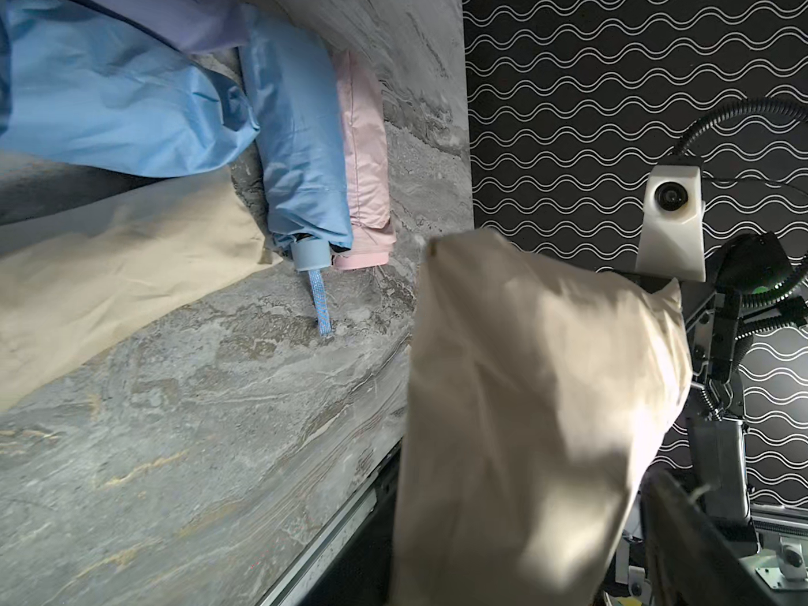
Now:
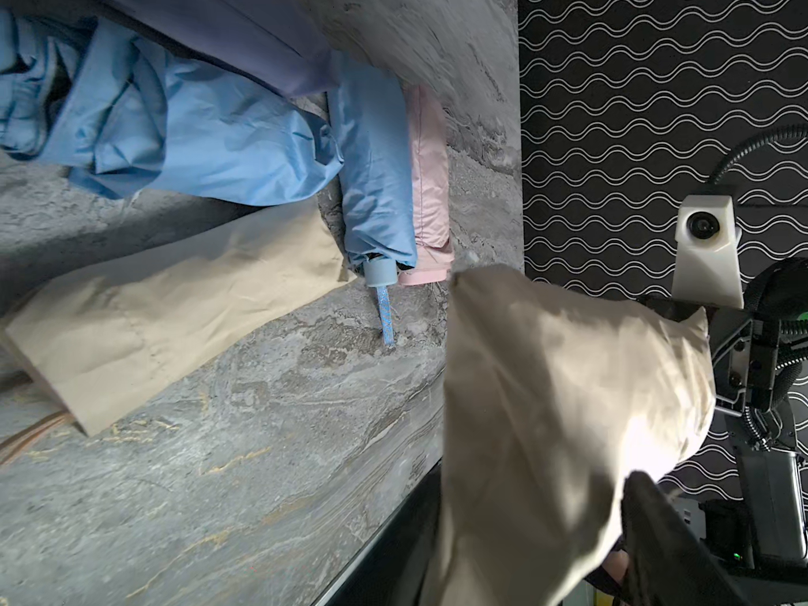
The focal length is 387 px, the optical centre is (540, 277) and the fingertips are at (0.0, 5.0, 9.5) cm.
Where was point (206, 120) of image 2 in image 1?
[72, 69]
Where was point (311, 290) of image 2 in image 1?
[225, 273]
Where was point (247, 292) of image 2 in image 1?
[141, 275]
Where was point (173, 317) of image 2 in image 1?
[38, 304]
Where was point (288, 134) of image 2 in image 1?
[186, 94]
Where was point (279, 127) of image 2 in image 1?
[174, 84]
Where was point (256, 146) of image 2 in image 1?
[144, 104]
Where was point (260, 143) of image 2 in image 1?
[149, 102]
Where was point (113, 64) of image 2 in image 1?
out of view
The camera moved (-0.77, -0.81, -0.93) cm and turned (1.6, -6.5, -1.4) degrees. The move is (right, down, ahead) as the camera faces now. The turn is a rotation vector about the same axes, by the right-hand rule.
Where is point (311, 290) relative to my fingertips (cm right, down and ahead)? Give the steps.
In image 1: (225, 273)
Lens distortion: small
With the camera's turn undone = (225, 273) rotated by (-1.6, 6.5, 1.4) degrees = (292, 277)
Parallax in x = 292 - 311 = -19 px
Pixels from centre = 292 - 540 = -248 px
Depth = (focal length * move right - pixels from centre * move ahead) / parallax = (387 * (-0.77) - (-248) * (-0.93)) / (-19) = (-297.99 - 230.64) / (-19) = -528.63 / (-19) = 27.8 cm
Right of the camera = (x - centre x) * depth / focal length = (311 - 540) * 27.8 / 387 = -16.5 cm
Down from the camera = (y - centre y) * depth / focal length = (290 - 277) * 27.8 / 387 = 0.9 cm
From the fingertips = (right, down, depth) - fingertips = (-16.5, 0.9, 27.8) - (0.0, 5.0, 9.5) = (-16.5, -4.1, 18.3) cm
Between the fingers? no
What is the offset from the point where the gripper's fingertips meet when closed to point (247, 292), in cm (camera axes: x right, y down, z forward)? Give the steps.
In image 1: (141, 275)
Lens distortion: small
With the camera's turn undone = (141, 275) rotated by (-1.6, 6.5, 1.4) degrees = (222, 277)
Parallax in x = 222 - 247 = -25 px
Pixels from centre = 222 - 540 = -318 px
Depth = (focal length * move right - pixels from centre * move ahead) / parallax = (387 * (-0.77) - (-318) * (-0.93)) / (-25) = (-297.99 - 295.74) / (-25) = -593.73 / (-25) = 23.7 cm
Right of the camera = (x - centre x) * depth / focal length = (247 - 540) * 23.7 / 387 = -17.9 cm
Down from the camera = (y - centre y) * depth / focal length = (292 - 277) * 23.7 / 387 = 0.9 cm
From the fingertips = (right, down, depth) - fingertips = (-17.9, 0.9, 23.7) - (0.0, 5.0, 9.5) = (-17.9, -4.1, 14.2) cm
Between the fingers? no
